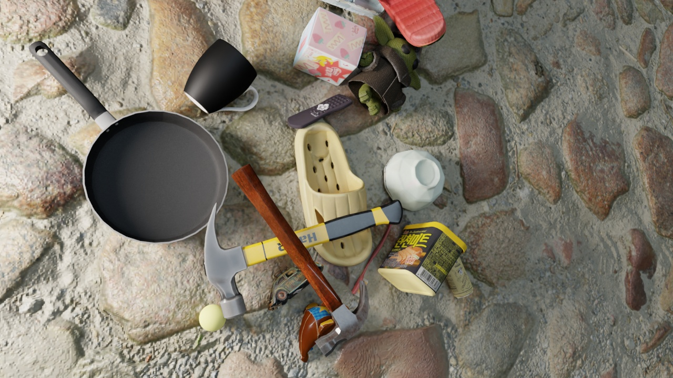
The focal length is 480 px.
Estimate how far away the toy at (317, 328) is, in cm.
79.4
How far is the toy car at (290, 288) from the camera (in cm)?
78.1
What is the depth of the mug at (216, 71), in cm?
78.3
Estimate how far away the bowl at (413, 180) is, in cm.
88.4
